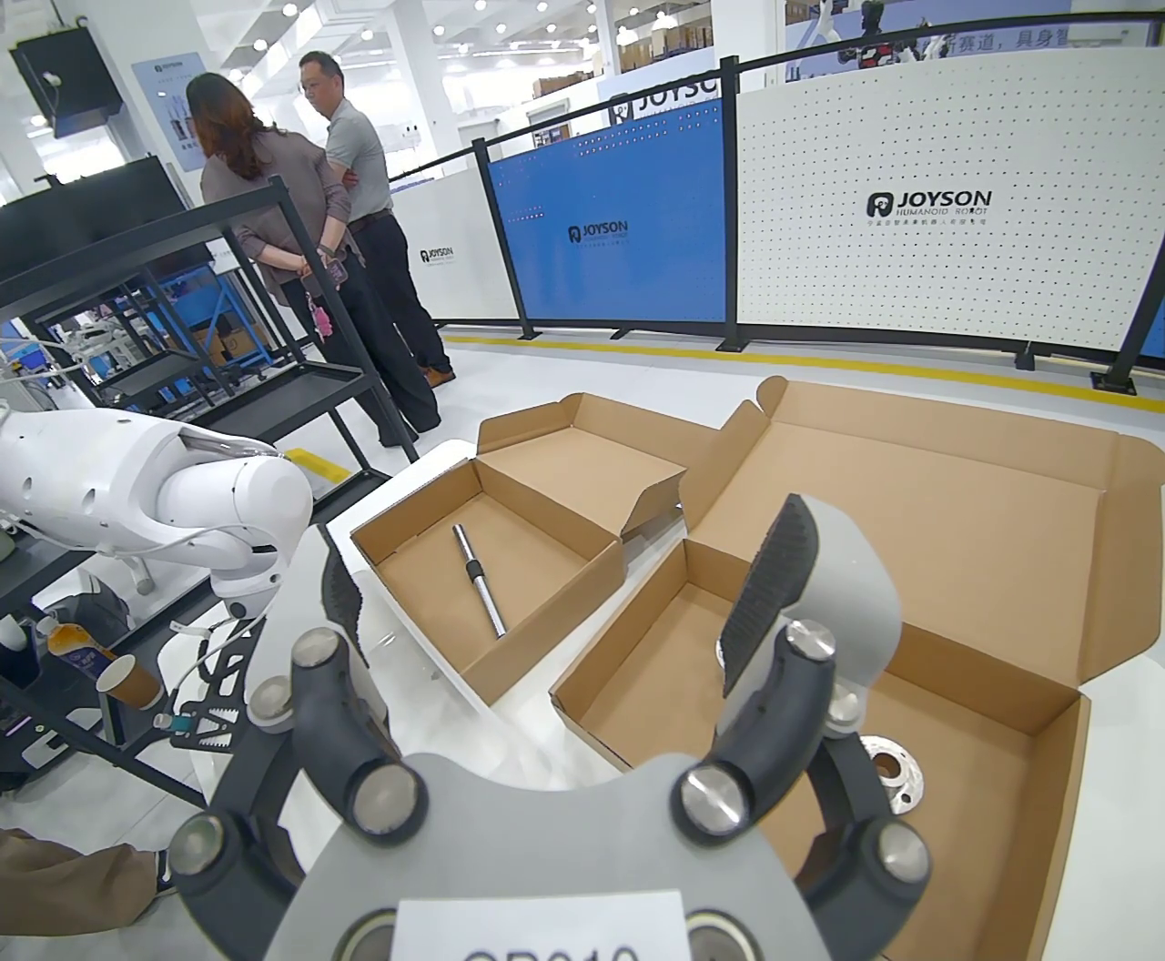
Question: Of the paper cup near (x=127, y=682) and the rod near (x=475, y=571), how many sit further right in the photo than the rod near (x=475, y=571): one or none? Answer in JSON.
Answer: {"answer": "none"}

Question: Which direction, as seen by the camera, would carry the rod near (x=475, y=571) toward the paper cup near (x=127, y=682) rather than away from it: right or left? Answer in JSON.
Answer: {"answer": "left"}

